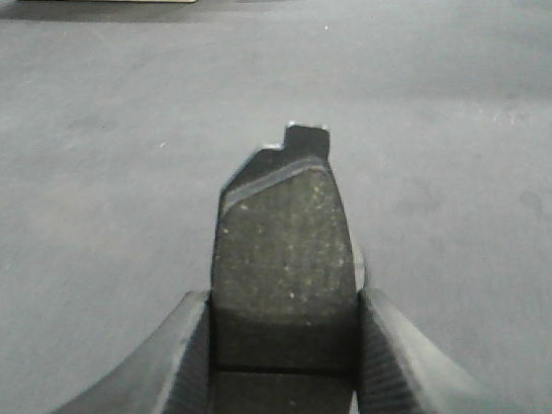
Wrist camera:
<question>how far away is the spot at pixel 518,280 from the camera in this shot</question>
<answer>I'd estimate 0.415 m.</answer>
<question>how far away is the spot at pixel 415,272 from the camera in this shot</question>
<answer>I'd estimate 0.431 m.</answer>
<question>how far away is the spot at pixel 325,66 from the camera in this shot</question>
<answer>I'd estimate 0.772 m.</answer>
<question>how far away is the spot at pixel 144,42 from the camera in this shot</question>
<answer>I'd estimate 0.910 m.</answer>
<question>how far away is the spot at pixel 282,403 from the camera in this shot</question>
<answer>I'd estimate 0.120 m.</answer>
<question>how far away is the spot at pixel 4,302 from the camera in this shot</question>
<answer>I'd estimate 0.448 m.</answer>
